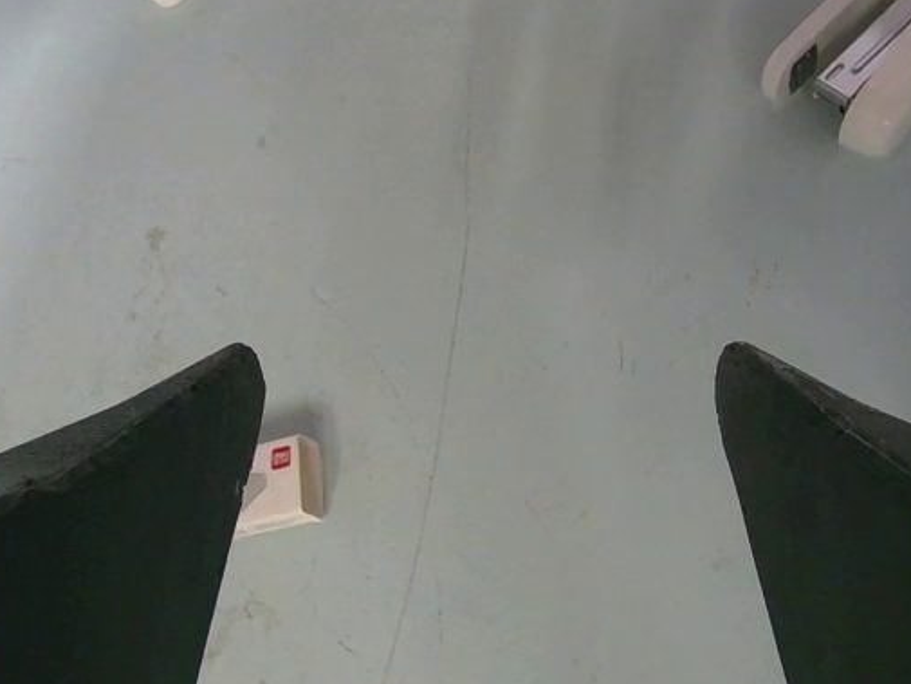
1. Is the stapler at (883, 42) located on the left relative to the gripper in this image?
Nope.
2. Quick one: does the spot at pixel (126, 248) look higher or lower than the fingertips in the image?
In the image, the spot at pixel (126, 248) appears higher than the fingertips.
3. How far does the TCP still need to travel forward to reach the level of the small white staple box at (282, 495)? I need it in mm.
I'd say 38 millimeters.
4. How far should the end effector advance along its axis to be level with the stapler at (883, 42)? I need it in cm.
15.0 centimeters or so.
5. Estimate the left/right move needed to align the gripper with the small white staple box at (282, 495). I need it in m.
Probably 0.076 meters to the left.
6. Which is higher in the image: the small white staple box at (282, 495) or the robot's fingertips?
The robot's fingertips are higher in the image.
